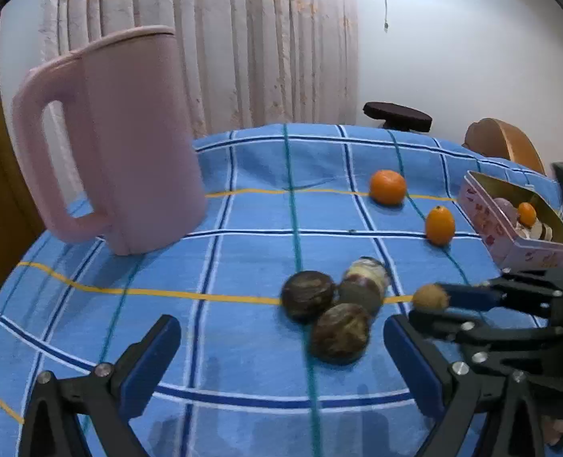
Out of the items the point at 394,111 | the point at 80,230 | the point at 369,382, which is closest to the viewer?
the point at 369,382

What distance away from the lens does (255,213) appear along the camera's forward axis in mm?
265

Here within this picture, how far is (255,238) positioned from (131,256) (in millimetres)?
132

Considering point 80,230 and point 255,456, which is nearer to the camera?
point 255,456

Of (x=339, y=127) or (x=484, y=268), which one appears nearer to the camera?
(x=484, y=268)

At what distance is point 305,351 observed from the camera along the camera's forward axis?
143mm

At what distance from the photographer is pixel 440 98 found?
69.03 inches

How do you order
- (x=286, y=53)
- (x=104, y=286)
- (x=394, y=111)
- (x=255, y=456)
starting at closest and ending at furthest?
(x=255, y=456) → (x=104, y=286) → (x=286, y=53) → (x=394, y=111)

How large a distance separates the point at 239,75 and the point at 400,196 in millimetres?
1067

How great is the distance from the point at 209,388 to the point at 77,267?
0.203 m

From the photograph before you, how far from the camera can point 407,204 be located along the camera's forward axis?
0.280 metres

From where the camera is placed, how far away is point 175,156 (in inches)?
8.29

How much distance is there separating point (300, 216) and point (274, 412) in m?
0.189

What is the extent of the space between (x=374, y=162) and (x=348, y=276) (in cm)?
20.3

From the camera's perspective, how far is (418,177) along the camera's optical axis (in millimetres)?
301

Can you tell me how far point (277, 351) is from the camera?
144 millimetres

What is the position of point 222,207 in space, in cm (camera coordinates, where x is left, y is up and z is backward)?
(6.8, 2.5, -27.9)

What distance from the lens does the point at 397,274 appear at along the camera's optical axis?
0.191 m

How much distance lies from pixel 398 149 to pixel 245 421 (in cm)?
35.2

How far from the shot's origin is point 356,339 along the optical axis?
128 mm

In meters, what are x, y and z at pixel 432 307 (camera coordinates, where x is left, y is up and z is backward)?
(-0.101, -0.051, -0.136)

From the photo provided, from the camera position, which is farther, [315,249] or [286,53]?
[286,53]

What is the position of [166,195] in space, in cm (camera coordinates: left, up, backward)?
(10.9, 3.3, -21.3)
